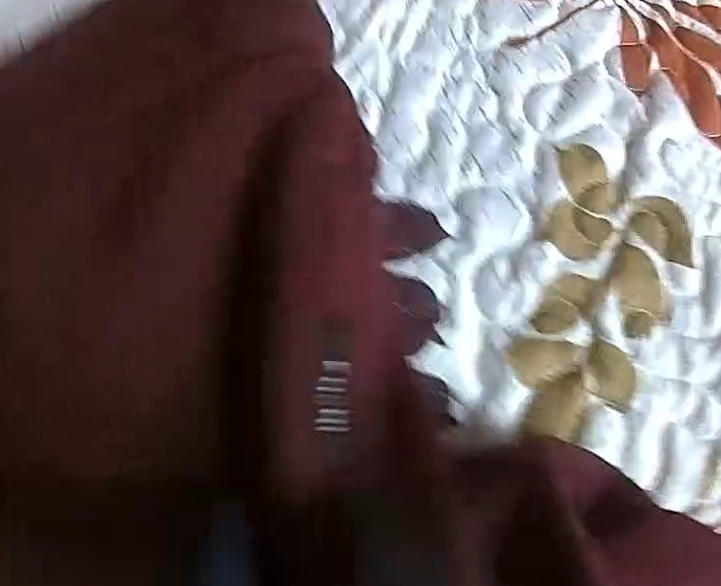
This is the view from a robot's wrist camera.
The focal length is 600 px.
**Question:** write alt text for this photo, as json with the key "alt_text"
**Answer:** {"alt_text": "a blurry close-up of dark maroon fabric lying on a white quilted cover with a leafy print"}

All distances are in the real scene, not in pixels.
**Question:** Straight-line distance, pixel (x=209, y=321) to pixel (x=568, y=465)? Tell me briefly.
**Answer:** Straight-line distance, pixel (x=209, y=321) to pixel (x=568, y=465): 10.1 cm.

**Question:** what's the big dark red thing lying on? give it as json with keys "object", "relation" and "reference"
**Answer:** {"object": "dark maroon fabric", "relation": "on", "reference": "white quilted cover with printed leaves"}

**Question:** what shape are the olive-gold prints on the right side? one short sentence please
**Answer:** they're shaped like rounded leaves along a stem.

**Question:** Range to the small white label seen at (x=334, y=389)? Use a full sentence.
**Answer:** The small white label seen at (x=334, y=389) sits 13.6 cm from the camera.

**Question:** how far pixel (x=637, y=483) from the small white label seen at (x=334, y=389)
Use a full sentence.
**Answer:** The direct distance between pixel (x=637, y=483) and the small white label seen at (x=334, y=389) works out to 9.6 cm.

